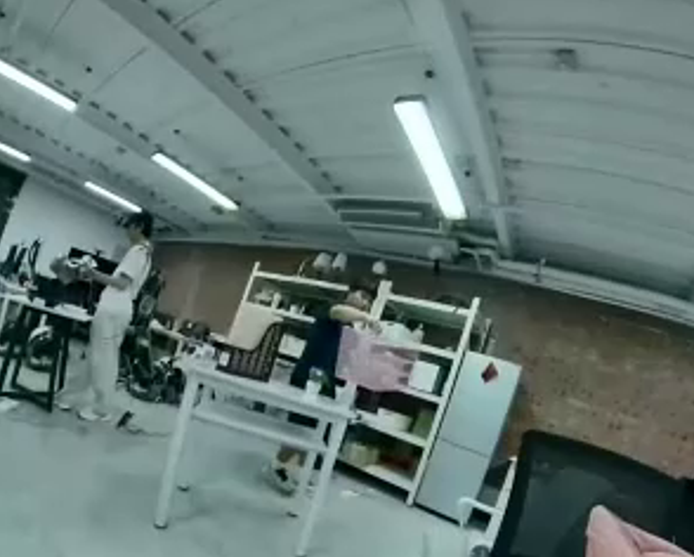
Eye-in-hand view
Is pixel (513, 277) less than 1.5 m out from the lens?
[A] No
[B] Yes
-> [A] No
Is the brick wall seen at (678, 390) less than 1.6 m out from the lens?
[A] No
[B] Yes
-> [A] No
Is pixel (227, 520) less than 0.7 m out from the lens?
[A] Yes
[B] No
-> [B] No
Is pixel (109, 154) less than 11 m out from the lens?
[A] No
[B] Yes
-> [B] Yes
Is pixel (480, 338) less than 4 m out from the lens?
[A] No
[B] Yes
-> [B] Yes
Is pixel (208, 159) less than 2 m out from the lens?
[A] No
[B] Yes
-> [A] No
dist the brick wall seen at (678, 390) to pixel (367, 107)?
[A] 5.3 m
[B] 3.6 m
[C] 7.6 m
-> [B] 3.6 m
